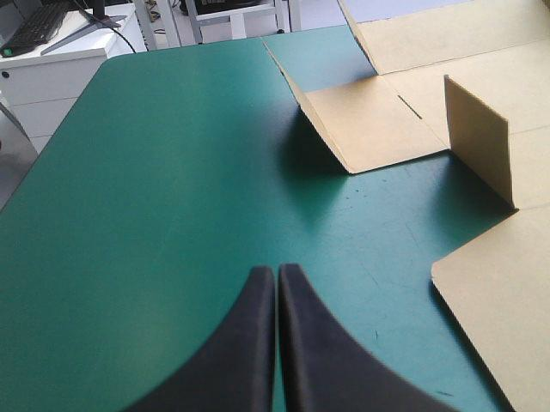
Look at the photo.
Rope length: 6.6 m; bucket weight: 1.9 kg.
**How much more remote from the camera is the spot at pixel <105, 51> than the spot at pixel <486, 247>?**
56.2 inches.

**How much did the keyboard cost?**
I can't tell from the photo what the keyboard cost.

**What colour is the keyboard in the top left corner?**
The keyboard is black.

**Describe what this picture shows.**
A gripper's two dark fingers reach over a green tabletop with folded pieces of brown cardboard on the right, and a keyboard and white furniture are in the background.

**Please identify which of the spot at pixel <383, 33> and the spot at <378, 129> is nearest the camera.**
The spot at <378, 129>.

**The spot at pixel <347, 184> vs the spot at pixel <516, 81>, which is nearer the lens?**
The spot at pixel <347, 184>.

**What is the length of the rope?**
6.6 m.

